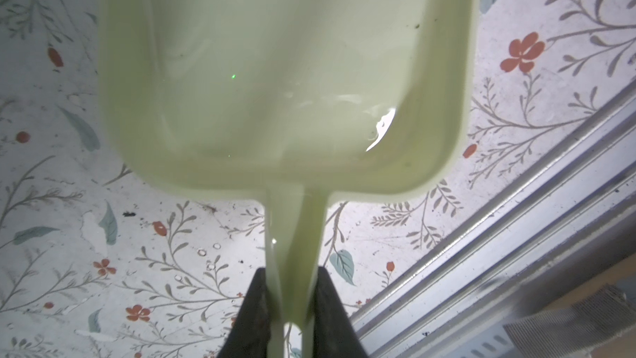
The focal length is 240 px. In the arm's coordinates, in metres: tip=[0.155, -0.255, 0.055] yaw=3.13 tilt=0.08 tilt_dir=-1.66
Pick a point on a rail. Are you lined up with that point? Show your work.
Rail: at (501, 258)
Where the gripper would land: (288, 283)
Offset right in the image ≈ 0.151 m
Offset up in the image ≈ -0.047 m, after correcting for the viewing angle (in raw pixels, the point is above the landing spot)
Image right, in the arm's axes = (cos(yaw), sin(yaw)) = (cos(3.13), sin(3.13)) = (-1.000, 0.012)
Image up, in the arm's axes = (-sin(yaw), cos(yaw)) = (-0.012, -1.000)
Move = offset right × image right + offset up × image up = 0.151 × (-1.000, 0.012) + (-0.047) × (-0.012, -1.000) = (-0.150, 0.049) m
Goal = tip + move = (0.155, -0.255) + (-0.150, 0.049) = (0.005, -0.206) m
Length of the move = √((-0.150)² + 0.049²) = 0.158 m
Lined up (within 0.02 m)? 0.158 ≥ 0.02, so no
